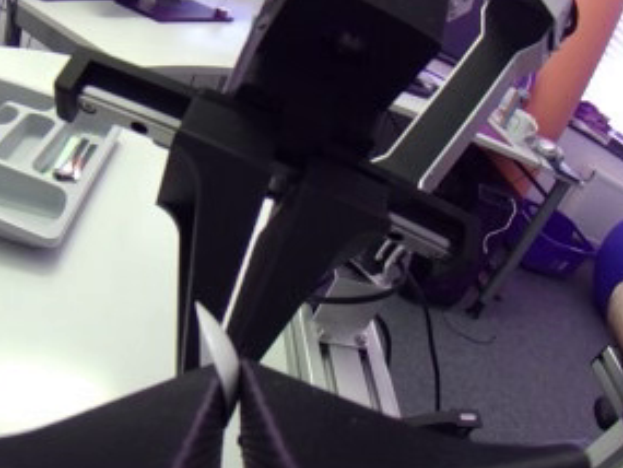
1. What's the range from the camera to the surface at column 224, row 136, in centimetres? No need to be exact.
The camera is 14cm from the surface at column 224, row 136.
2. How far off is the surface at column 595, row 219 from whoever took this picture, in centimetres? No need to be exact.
302cm from the camera.
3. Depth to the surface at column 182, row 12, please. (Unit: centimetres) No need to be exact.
Roughly 134cm from the viewpoint.
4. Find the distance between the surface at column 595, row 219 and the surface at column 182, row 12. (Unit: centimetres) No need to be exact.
293cm or so.
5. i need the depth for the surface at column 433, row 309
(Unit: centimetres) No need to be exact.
Roughly 196cm from the viewpoint.
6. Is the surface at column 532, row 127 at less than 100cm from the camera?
no
